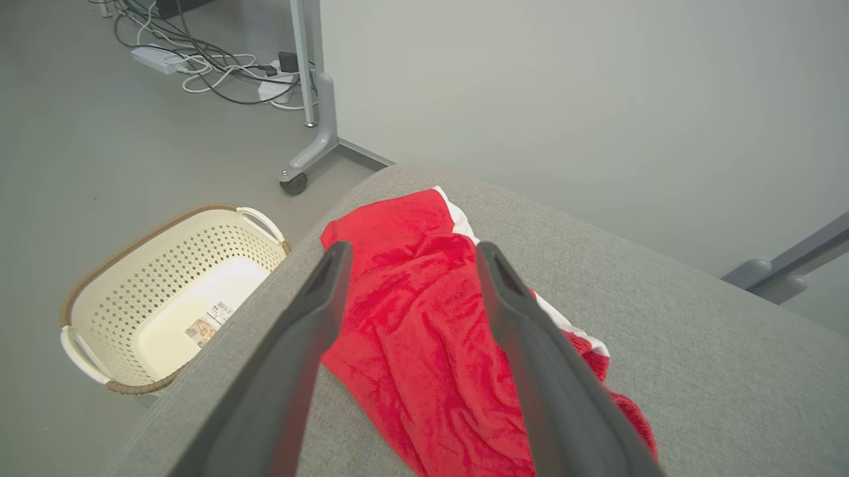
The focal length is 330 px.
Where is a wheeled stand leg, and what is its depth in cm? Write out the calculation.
Pixel: (293, 174)
Endpoints: (294, 195), (333, 94)
Apparent size = √((333 - 294)² + (195 - 94)²) = 108 px
Physical size ≈ 27.5 cm
Depth = focal length · physical size / apparent size = 330 · 27.5 / 108 = 84.0 cm
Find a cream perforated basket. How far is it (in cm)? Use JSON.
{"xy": [184, 275], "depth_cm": 59.5}
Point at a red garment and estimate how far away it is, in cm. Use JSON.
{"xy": [416, 360], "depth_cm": 22.3}
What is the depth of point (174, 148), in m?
0.937
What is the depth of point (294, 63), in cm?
114.9
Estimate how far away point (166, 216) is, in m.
0.789
